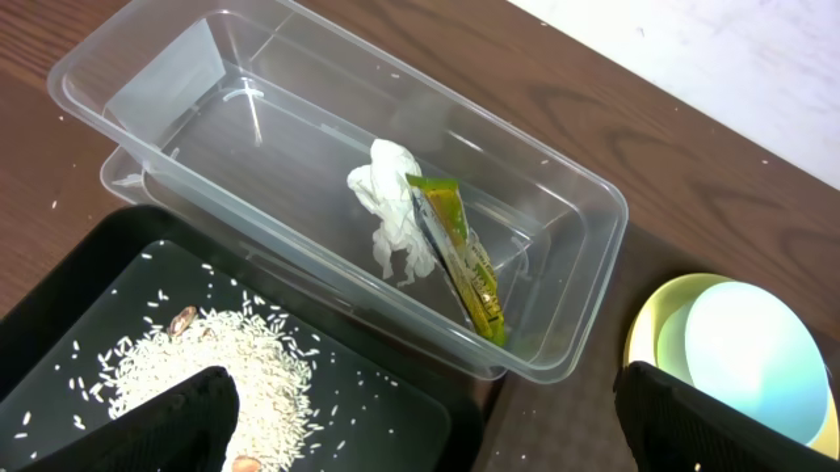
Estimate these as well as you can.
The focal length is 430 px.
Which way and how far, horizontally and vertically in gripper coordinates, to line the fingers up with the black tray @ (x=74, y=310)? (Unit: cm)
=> 22.4 centimetres left, 9.0 centimetres down
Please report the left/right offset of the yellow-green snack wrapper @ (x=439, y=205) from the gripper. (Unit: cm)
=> 1.2 centimetres right
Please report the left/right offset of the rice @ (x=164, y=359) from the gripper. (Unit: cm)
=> 16.8 centimetres left
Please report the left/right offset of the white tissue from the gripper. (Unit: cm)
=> 3.3 centimetres left
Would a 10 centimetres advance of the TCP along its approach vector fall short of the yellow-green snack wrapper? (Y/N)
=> Y
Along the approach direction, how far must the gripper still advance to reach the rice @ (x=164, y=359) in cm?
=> 14.1 centimetres
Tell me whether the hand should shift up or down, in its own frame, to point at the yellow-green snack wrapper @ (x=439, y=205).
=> down
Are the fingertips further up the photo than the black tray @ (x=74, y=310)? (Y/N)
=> N
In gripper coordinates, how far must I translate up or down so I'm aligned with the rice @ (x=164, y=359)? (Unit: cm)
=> 12.1 centimetres down
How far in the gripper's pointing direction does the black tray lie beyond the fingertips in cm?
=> 15.2 centimetres
